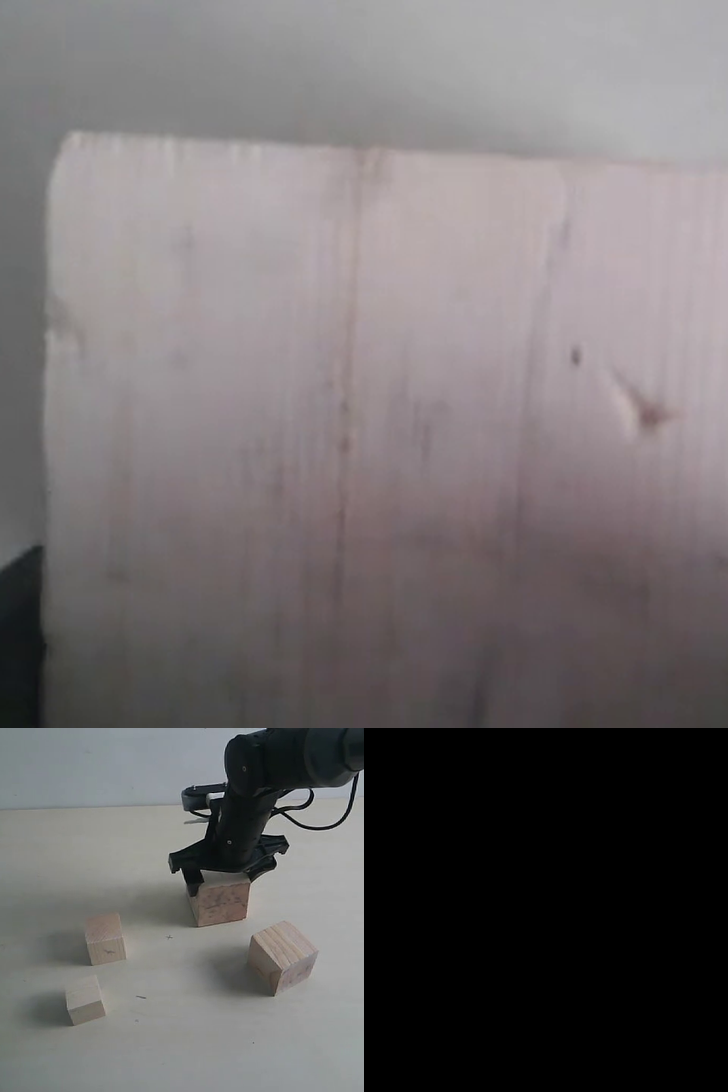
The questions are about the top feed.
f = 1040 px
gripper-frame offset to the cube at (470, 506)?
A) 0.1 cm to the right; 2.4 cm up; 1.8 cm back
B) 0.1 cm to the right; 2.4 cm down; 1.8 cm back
A) 0.1 cm to the right; 2.4 cm up; 1.8 cm back
